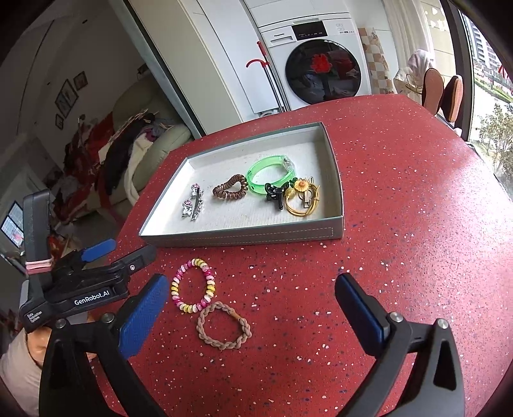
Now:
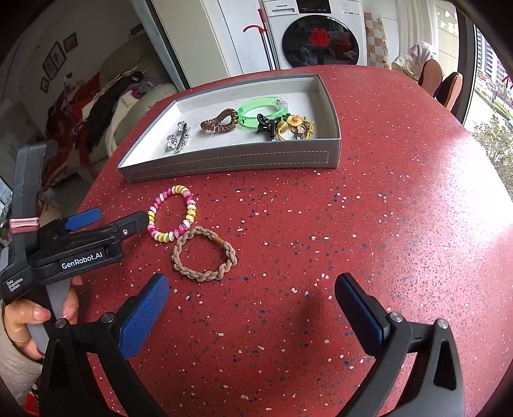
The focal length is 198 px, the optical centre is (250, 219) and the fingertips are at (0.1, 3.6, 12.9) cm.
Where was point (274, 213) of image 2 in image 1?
[284, 290]
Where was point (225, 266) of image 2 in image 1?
[242, 338]
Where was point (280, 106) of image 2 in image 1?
[287, 166]
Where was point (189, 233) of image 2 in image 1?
[210, 307]
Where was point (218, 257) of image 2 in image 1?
[236, 329]
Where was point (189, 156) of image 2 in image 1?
[204, 233]
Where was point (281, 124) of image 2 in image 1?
[288, 192]
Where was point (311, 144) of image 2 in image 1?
[315, 224]
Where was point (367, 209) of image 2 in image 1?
[369, 280]
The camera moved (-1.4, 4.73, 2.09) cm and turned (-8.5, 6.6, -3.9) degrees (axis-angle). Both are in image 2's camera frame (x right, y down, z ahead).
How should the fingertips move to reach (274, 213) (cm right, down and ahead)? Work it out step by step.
In image 1: (284, 290)
Lens distortion: too large to triangulate
Estimated depth: about 17.0 cm
Right of the camera = (x - centre x) * depth / focal length = (274 - 250) * 17.0 / 198 = 2.1 cm
Down from the camera = (y - centre y) * depth / focal length = (213 - 219) * 17.0 / 198 = -0.5 cm
Offset = (right, down, depth) - fingertips = (2.1, -0.5, 17.0) - (0.1, 3.6, 12.9) = (2.0, -4.1, 4.1) cm
If I closed now, would that point be between the fingertips? no
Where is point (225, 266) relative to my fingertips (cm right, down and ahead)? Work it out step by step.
In image 1: (242, 338)
Lens distortion: too large to triangulate
Estimated depth: about 14.7 cm
Right of the camera = (x - centre x) * depth / focal length = (225 - 250) * 14.7 / 198 = -1.9 cm
Down from the camera = (y - centre y) * depth / focal length = (266 - 219) * 14.7 / 198 = 3.5 cm
Offset = (right, down, depth) - fingertips = (-1.9, 3.5, 14.7) - (0.1, 3.6, 12.9) = (-2.0, -0.1, 1.8) cm
If I closed now, would that point be between the fingertips? no
